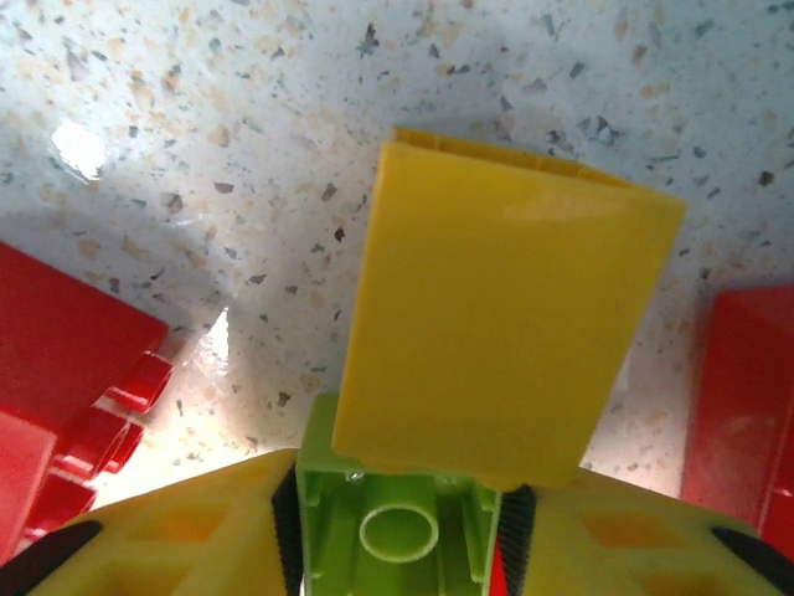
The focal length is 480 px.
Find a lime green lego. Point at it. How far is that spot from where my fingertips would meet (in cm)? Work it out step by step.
Where the fingertips would meet: at (403, 474), depth ≈ 9.3 cm
Lime green lego: at (412, 533), depth ≈ 8.2 cm
Ahead = object depth - fingertip depth = 8.2 - 9.3 = -1.1 cm
Right of the fingertips ≈ 0.1 cm
Down from the fingertips ≈ 0.6 cm
Straight-line distance = √(ahead² + right² + down²) = √((-1.1)² + 0.1² + 0.6²) = 1.3 cm
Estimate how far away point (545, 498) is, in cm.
6.9
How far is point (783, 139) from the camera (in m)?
0.076
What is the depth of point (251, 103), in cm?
7.4
